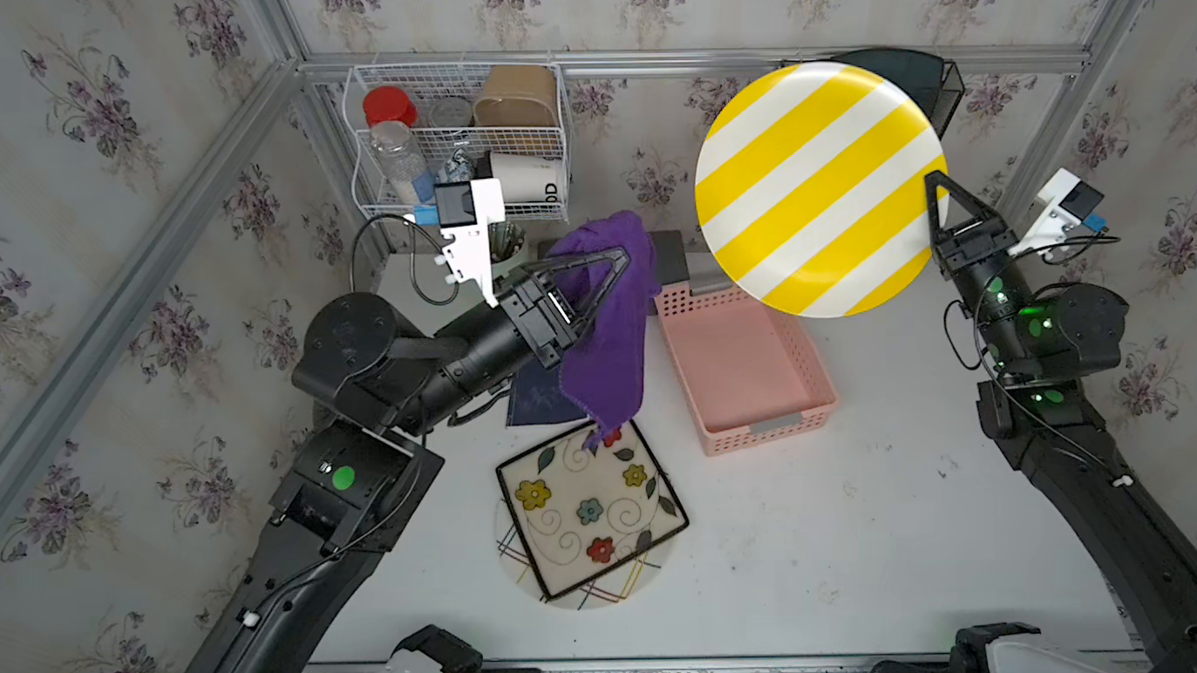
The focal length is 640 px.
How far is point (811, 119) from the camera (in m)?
0.64
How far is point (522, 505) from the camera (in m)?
0.89
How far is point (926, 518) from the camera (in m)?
0.92
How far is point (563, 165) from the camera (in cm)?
93.9
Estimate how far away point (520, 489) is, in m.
0.90
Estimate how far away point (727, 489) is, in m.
0.93
